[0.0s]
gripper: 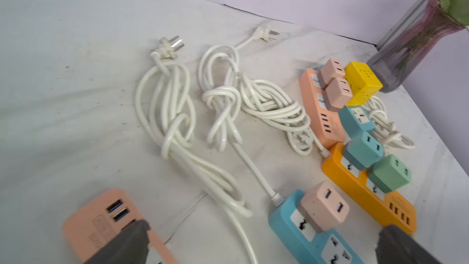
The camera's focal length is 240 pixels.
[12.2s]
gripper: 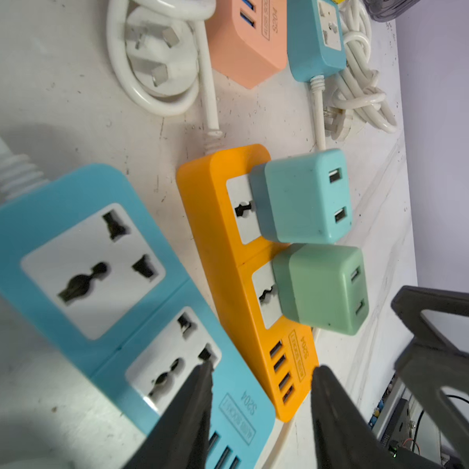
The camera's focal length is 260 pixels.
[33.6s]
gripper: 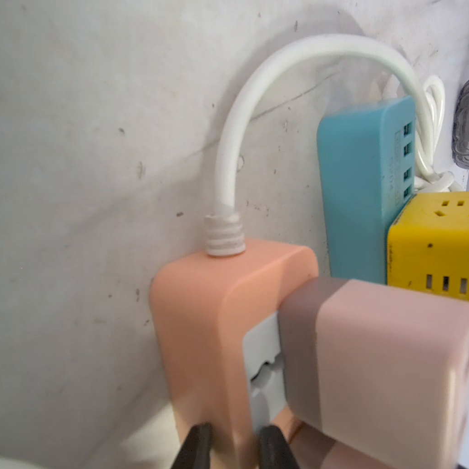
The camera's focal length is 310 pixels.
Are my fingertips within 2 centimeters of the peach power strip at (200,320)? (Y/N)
N
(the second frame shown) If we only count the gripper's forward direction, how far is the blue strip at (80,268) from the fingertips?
1.2 centimeters
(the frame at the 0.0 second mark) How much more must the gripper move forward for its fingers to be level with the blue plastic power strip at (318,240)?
12.4 centimeters
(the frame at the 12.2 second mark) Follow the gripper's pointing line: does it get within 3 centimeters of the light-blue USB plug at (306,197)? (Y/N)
N
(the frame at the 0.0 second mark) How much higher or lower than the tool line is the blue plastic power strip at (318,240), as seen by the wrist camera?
17.9 centimeters down
